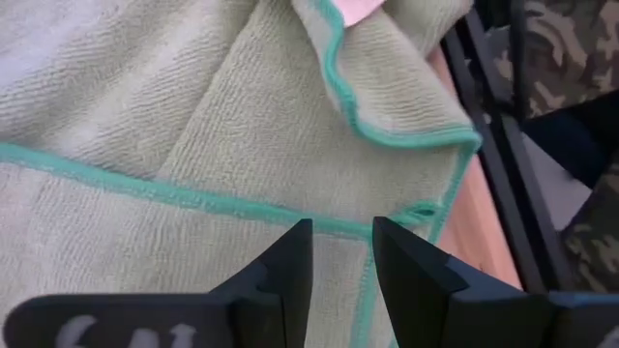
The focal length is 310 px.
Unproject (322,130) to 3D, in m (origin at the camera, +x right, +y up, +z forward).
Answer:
(0.004, 0.019, 0.128)

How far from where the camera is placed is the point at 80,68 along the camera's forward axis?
0.406 feet

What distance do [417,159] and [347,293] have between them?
0.061 metres

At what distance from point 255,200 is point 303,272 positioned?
0.175ft

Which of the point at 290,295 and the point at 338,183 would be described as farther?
the point at 338,183

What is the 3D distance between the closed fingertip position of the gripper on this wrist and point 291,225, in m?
0.024

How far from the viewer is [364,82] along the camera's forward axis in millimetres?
120

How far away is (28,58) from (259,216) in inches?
4.34

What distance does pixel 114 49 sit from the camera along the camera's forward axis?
12.8 cm

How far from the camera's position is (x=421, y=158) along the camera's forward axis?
128mm

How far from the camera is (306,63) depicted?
0.129 metres

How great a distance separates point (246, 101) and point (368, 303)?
93mm

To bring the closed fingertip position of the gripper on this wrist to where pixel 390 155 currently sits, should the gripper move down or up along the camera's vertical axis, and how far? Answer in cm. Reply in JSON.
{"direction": "up", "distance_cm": 2.8}

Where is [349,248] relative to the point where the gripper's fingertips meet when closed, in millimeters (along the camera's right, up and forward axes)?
(5, -10, 16)

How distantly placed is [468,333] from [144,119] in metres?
0.125

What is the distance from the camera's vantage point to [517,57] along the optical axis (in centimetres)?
13.9

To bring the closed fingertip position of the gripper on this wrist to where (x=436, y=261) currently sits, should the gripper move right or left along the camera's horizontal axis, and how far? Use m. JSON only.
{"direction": "right", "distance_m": 0.018}

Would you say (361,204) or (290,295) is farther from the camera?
(361,204)

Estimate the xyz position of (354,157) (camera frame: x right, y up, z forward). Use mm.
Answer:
(17, 8, 130)

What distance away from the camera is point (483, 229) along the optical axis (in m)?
0.131

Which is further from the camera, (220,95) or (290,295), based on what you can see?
(220,95)

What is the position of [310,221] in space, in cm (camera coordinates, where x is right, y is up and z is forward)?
(0.0, -1.5, 10.3)

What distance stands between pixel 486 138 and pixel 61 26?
0.185m

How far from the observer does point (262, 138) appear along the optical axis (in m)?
0.125

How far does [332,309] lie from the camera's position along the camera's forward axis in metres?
0.122
